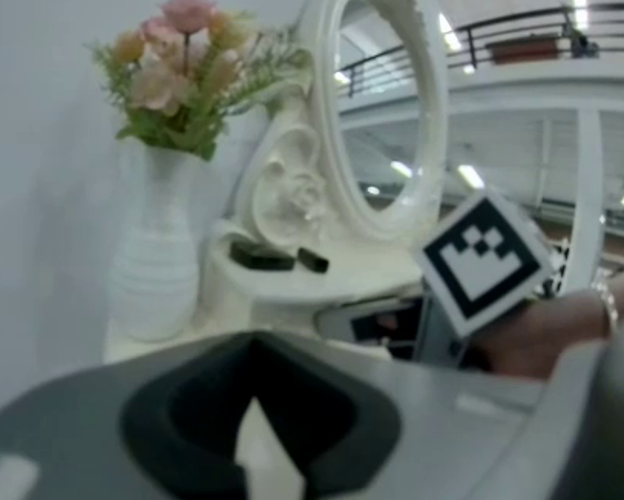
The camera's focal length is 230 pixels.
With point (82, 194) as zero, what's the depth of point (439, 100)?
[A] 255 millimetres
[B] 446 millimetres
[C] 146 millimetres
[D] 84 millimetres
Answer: B
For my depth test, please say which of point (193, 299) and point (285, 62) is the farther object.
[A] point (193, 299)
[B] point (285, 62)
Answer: A
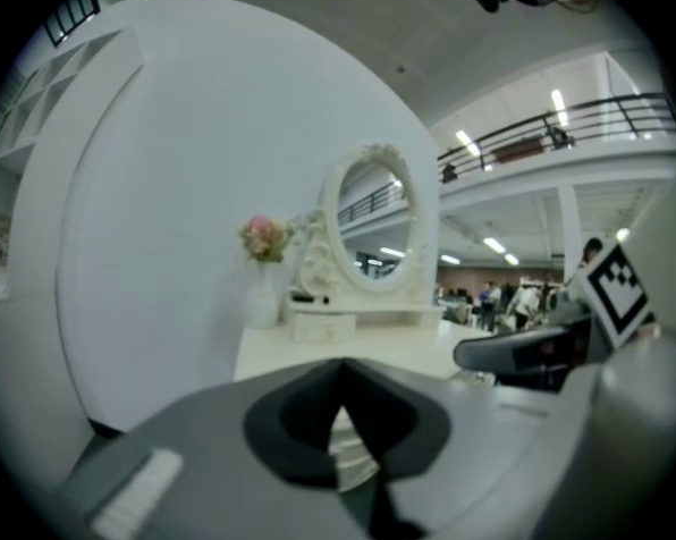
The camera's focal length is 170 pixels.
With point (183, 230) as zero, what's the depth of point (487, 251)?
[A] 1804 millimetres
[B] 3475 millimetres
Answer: B
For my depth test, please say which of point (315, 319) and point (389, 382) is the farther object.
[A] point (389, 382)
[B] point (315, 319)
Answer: B
